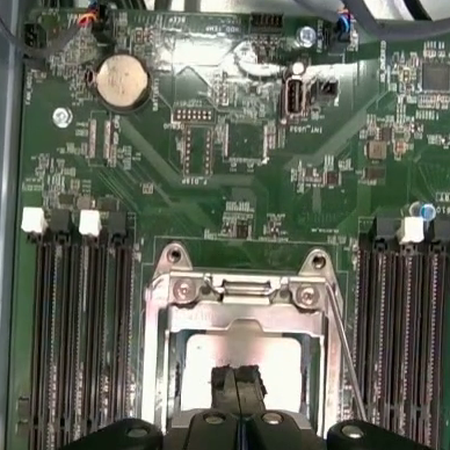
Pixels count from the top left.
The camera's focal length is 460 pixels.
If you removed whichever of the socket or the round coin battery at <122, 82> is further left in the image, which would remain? The socket.
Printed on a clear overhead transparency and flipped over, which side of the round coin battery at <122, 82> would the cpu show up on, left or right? Left.
